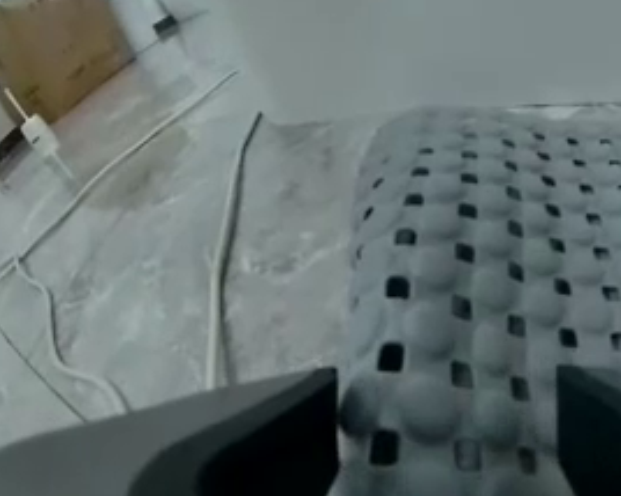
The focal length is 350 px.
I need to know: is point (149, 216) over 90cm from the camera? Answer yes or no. no
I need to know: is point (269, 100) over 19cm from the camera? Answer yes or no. yes
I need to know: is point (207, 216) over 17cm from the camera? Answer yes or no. yes
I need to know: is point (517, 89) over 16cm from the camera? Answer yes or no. yes
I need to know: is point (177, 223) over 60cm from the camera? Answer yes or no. no
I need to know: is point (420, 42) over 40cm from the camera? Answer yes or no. no
